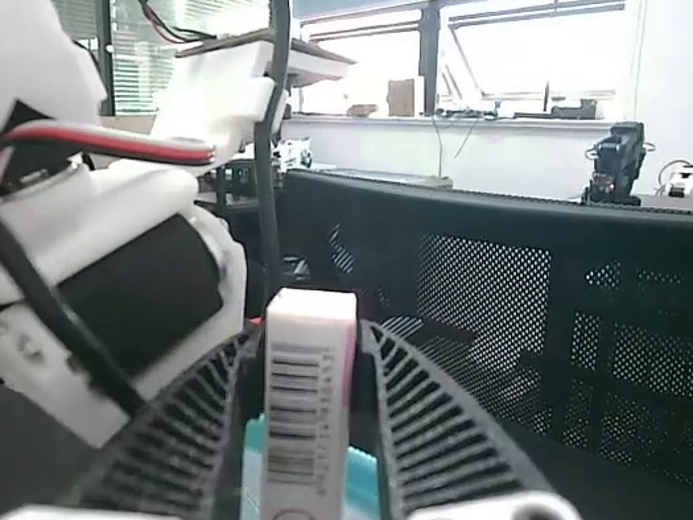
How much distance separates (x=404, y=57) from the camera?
3.343 m

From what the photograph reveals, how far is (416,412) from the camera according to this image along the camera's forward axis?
9.9cm

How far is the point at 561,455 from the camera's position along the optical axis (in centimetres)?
43.6

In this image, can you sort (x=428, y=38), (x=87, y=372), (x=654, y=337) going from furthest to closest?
1. (x=428, y=38)
2. (x=654, y=337)
3. (x=87, y=372)

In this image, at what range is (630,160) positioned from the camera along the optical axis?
50.81 inches

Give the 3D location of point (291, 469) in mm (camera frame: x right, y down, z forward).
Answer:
(-12, 44, 127)

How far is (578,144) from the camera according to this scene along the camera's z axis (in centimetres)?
258.8

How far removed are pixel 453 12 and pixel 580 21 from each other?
70.2 cm

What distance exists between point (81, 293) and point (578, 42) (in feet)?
9.227

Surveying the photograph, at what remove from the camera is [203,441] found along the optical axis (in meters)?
0.092

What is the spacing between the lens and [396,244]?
1.606ft

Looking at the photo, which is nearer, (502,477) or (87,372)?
(502,477)

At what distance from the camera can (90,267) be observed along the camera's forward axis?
4.63 inches

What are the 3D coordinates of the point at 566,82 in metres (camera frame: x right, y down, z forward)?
(0.972, -0.783, 2.624)

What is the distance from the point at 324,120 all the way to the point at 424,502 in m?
3.844

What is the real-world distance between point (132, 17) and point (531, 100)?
217.5 centimetres

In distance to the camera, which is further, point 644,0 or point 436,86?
point 436,86

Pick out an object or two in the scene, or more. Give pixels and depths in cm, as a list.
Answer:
- eraser (306, 429): 12.5 cm
